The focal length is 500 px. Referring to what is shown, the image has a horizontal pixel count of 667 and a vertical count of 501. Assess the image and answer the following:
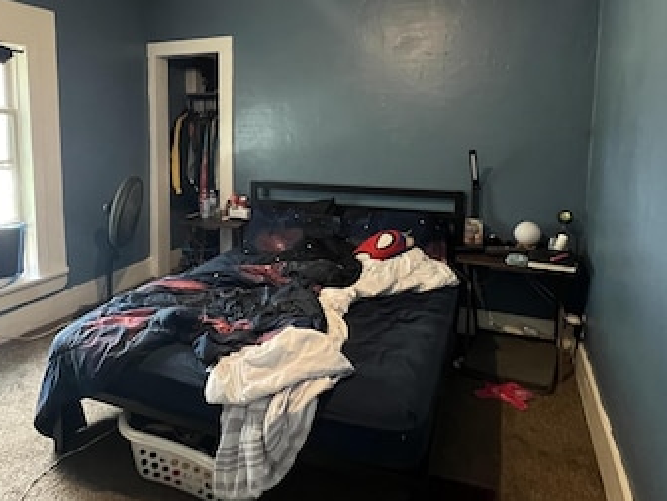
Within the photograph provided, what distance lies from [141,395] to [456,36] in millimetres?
2810

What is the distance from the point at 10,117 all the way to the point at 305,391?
2654 millimetres

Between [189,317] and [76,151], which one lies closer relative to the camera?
[189,317]

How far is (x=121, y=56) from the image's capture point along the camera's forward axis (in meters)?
3.61

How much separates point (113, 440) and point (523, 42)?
3147mm

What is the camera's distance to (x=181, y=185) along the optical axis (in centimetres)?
430

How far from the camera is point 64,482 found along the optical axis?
1955 millimetres

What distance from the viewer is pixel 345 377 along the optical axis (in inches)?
70.4

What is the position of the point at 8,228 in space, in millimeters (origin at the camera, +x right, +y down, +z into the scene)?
(-2071, -138, 2905)

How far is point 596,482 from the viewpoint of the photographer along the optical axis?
88.6 inches

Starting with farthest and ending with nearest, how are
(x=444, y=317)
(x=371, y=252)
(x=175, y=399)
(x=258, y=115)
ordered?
(x=258, y=115)
(x=371, y=252)
(x=444, y=317)
(x=175, y=399)

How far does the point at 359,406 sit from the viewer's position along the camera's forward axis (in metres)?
1.68

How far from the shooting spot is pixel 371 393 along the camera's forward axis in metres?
1.72

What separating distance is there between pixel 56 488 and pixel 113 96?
2.77 meters

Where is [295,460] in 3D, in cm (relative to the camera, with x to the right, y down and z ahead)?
(-15, 67, 173)

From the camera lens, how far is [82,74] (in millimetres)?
3263

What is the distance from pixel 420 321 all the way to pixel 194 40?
9.44ft

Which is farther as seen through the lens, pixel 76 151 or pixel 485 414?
pixel 76 151

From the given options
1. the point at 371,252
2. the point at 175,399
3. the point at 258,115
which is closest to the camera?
the point at 175,399

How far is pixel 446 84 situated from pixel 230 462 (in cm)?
266

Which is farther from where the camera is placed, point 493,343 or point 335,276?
point 493,343

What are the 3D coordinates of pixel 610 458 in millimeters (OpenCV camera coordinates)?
(991, 746, 2181)

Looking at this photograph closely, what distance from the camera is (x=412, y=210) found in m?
3.47
